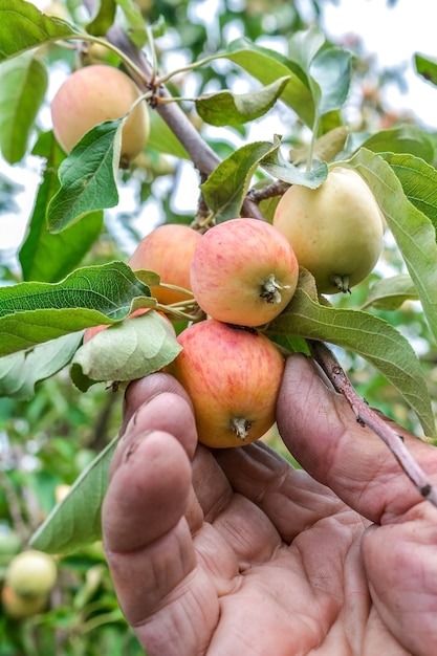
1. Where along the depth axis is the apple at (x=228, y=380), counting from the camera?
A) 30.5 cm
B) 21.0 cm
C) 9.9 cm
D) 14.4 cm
A) 30.5 cm
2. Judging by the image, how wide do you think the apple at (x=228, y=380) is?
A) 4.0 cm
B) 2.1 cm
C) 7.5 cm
A) 4.0 cm
